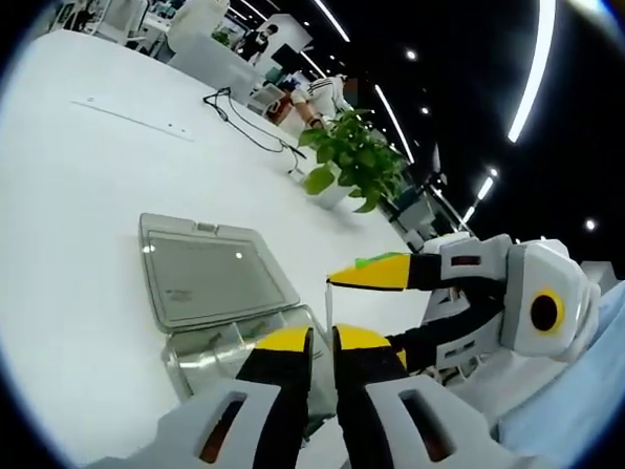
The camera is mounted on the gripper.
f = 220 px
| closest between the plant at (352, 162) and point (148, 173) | point (148, 173) |
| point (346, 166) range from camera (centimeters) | 58.7 |
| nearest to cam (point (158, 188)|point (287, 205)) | point (158, 188) |
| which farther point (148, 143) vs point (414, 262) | point (148, 143) |
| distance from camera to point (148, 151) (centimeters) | 25.4 |
